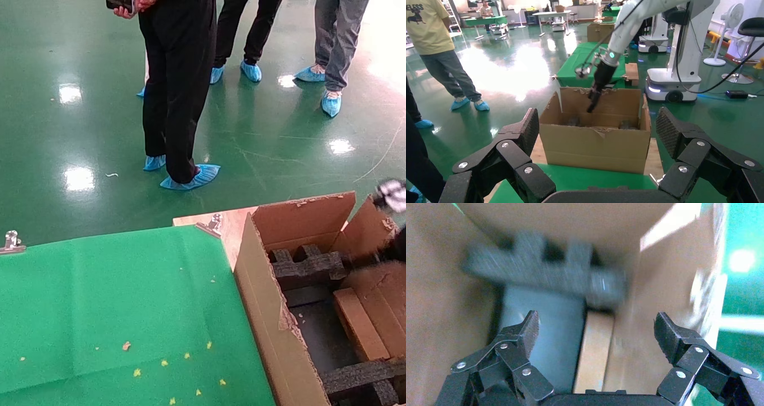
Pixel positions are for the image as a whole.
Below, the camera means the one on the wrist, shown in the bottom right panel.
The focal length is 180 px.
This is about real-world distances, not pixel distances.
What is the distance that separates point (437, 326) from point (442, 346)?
0.109 ft

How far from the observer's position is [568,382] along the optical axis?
34.4 cm

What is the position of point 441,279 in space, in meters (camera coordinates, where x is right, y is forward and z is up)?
(-0.192, 0.241, 0.036)

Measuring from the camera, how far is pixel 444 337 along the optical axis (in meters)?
0.261

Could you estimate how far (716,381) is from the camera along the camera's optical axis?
3.62 inches

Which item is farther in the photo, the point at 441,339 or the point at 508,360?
the point at 441,339

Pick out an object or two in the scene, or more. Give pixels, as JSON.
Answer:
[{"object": "cardboard box", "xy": [593, 355]}]

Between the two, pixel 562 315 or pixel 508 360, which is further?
pixel 562 315

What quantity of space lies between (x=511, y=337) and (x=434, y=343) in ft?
0.706

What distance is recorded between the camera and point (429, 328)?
237 millimetres

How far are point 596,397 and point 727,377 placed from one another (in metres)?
0.067

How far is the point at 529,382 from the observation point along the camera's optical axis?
76 millimetres

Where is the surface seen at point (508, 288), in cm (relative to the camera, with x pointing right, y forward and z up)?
(-13.8, 32.6, 3.2)

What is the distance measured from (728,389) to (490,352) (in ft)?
0.404

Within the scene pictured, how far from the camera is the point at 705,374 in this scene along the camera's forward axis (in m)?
0.095

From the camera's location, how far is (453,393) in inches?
2.86

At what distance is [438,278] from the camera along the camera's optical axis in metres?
0.238
